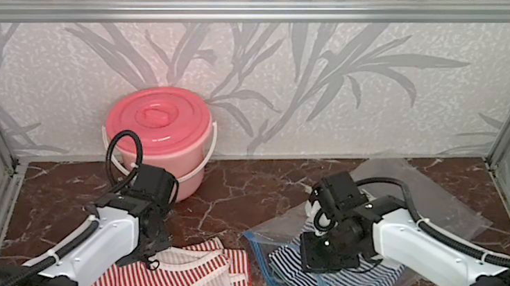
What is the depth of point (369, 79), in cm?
111.3
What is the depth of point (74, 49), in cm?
104.7
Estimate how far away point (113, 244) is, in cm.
64.1
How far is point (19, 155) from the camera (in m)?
1.255
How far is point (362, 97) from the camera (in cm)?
114.7
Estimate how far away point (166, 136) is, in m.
1.012
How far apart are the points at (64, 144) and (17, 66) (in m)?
0.227
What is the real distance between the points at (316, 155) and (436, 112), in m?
0.291
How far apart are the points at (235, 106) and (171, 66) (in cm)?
17.6
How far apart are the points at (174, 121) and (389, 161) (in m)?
0.531
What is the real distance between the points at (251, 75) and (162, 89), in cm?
19.9
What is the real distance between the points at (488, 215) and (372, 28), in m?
0.485
